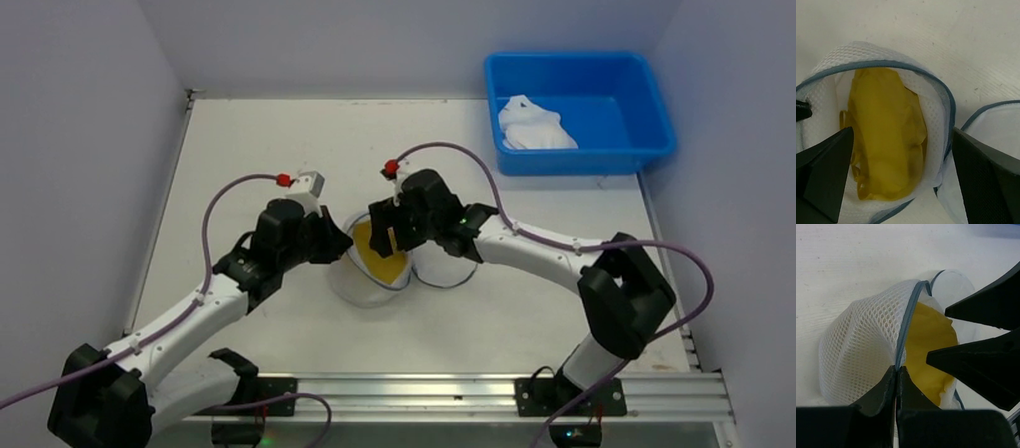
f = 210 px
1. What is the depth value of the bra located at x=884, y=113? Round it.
about 18cm
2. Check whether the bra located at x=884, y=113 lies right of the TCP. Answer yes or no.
no
